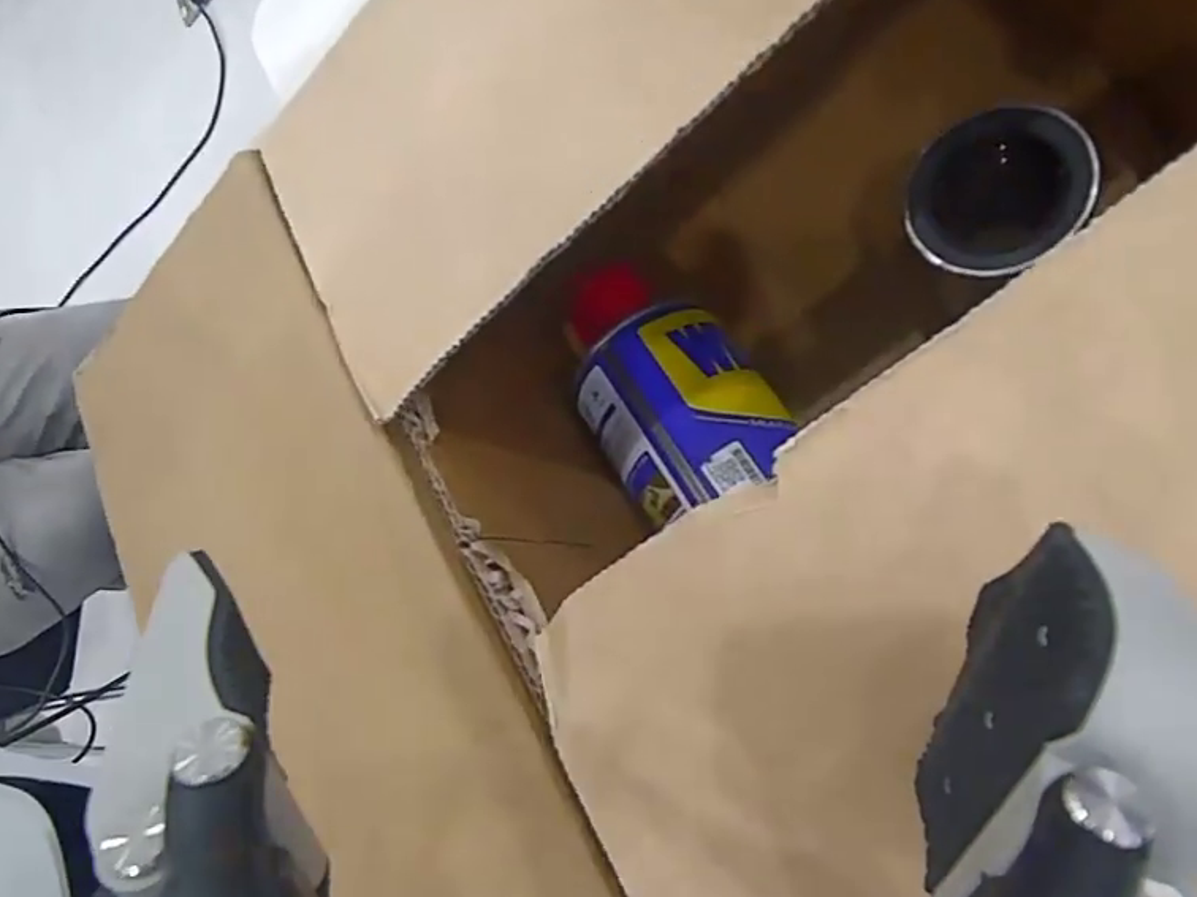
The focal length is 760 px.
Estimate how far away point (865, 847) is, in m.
0.13
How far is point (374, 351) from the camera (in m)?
0.20
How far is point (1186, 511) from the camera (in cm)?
11.0
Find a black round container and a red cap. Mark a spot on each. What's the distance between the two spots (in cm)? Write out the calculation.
Black round container: at (998, 184), depth ≈ 21.7 cm
Red cap: at (610, 301), depth ≈ 28.9 cm
Gap across the image ≈ 11.7 cm
Depth gap = 28.9 - 21.7 = 7.2 cm
Total distance = √(gap across the image² + depth gap²) = √(11.7² + 7.2²) = 13.7 cm
